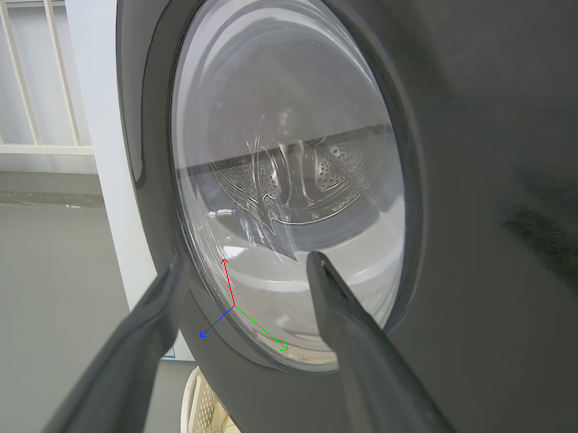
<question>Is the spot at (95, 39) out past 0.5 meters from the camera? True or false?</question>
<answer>false</answer>
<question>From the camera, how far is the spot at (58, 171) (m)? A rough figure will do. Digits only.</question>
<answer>1.26</answer>
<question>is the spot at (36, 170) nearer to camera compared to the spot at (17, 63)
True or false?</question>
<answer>false</answer>
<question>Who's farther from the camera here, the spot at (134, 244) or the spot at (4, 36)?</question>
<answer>spot at (4, 36)</answer>
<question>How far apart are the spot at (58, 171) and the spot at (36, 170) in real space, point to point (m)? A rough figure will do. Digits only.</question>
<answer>0.10</answer>
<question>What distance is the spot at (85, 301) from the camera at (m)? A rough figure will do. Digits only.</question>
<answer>0.71</answer>
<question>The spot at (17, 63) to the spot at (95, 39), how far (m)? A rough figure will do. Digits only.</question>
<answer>1.07</answer>
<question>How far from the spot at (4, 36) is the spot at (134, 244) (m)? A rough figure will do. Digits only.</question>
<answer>1.14</answer>
